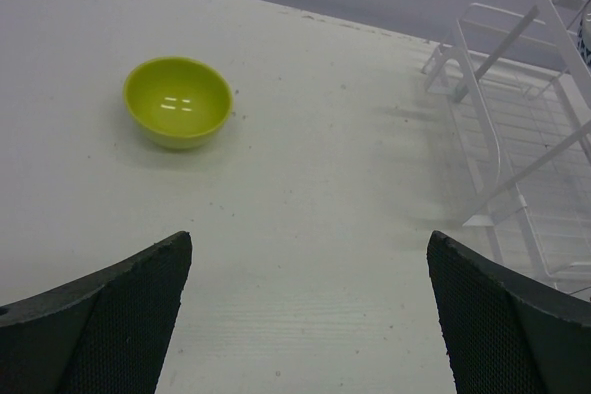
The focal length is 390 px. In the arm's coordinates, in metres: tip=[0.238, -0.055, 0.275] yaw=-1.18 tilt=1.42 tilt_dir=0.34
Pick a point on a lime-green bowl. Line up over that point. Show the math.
Lime-green bowl: pixel (178, 100)
Going straight down, the gripper lands at: (227, 366)
Error right in the image: about -0.095 m
Error up in the image: about 0.279 m
Image right, in the arm's axes = (cos(yaw), sin(yaw)) = (cos(-1.18), sin(-1.18)) = (0.381, -0.925)
Image up, in the arm's axes = (-sin(yaw), cos(yaw)) = (0.925, 0.381)
Move = error right * image right + error up * image up = -0.095 * (0.381, -0.925) + 0.279 * (0.925, 0.381) = (0.222, 0.194) m
New position = tip + move = (0.238, -0.055) + (0.222, 0.194) = (0.460, 0.139) m
Length of the move = sqrt(0.222^2 + 0.194^2) = 0.295 m
Lined up already (within 0.02 m)? 0.295 >= 0.02, so no
